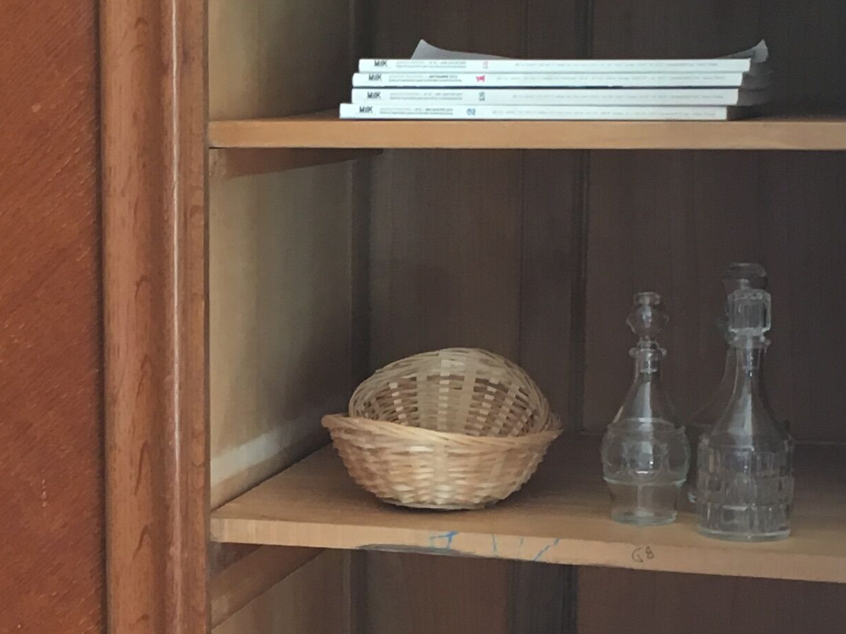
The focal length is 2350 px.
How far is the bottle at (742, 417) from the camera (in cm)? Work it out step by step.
Endpoints: (744, 266), (742, 541)
True size ≈ 20.5 cm
Size in pixels = sqrt((744 - 742)^2 + (541 - 266)^2) = 275 px
Distance from the camera = focal length * true size / size in pixels = 2350 * 20.5 / 275 = 175.2 cm
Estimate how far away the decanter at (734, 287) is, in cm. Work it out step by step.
Endpoints: (751, 258), (700, 509)
True size ≈ 20.2 cm
Size in pixels = sqrt((751 - 700)^2 + (509 - 258)^2) = 256 px
Distance from the camera = focal length * true size / size in pixels = 2350 * 20.2 / 256 = 185.4 cm
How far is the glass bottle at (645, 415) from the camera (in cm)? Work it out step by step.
Endpoints: (646, 290), (645, 525)
True size ≈ 18.0 cm
Size in pixels = sqrt((646 - 645)^2 + (525 - 290)^2) = 235 px
Distance from the camera = focal length * true size / size in pixels = 2350 * 18.0 / 235 = 180.0 cm
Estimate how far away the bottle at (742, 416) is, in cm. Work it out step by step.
Endpoints: (759, 264), (737, 538)
True size ≈ 21.7 cm
Size in pixels = sqrt((759 - 737)^2 + (538 - 264)^2) = 275 px
Distance from the camera = focal length * true size / size in pixels = 2350 * 21.7 / 275 = 185.4 cm
